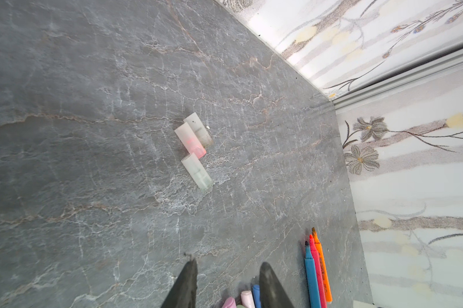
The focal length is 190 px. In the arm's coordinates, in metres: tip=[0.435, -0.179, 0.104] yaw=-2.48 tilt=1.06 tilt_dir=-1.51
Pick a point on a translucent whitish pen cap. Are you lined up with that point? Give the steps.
Translucent whitish pen cap: at (185, 132)
Where the gripper would land if lowered straight down: (147, 255)
Error right in the picture ≈ 0.018 m
Error up in the picture ≈ 0.103 m
Picture right, in the arm's axes = (cos(yaw), sin(yaw)) = (cos(-2.48), sin(-2.48)) = (-0.789, -0.614)
Picture up, in the arm's axes = (-sin(yaw), cos(yaw)) = (0.614, -0.789)
Move = error right × picture right + error up × picture up = 0.018 × (-0.789, -0.614) + 0.103 × (0.614, -0.789) = (0.049, -0.092) m
New position = tip + move = (0.435, -0.179) + (0.049, -0.092) = (0.484, -0.271) m
Length of the move = √(0.049² + (-0.092)²) = 0.104 m
Lined up (within 0.02 m)? 0.104 ≥ 0.02, so no
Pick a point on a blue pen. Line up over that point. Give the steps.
Blue pen: at (310, 263)
Where the gripper would land if lowered straight down: (147, 255)
Error right in the picture ≈ 0.265 m
Error up in the picture ≈ -0.030 m
Picture right, in the arm's axes = (cos(yaw), sin(yaw)) = (cos(-2.48), sin(-2.48)) = (-0.789, -0.614)
Picture up, in the arm's axes = (-sin(yaw), cos(yaw)) = (0.614, -0.789)
Move = error right × picture right + error up × picture up = 0.265 × (-0.789, -0.614) + (-0.030) × (0.614, -0.789) = (-0.228, -0.139) m
New position = tip + move = (0.435, -0.179) + (-0.228, -0.139) = (0.207, -0.318) m
Length of the move = √((-0.228)² + (-0.139)²) = 0.267 m
Lined up to begin with (within 0.02 m)? 0.267 ≥ 0.02, so no
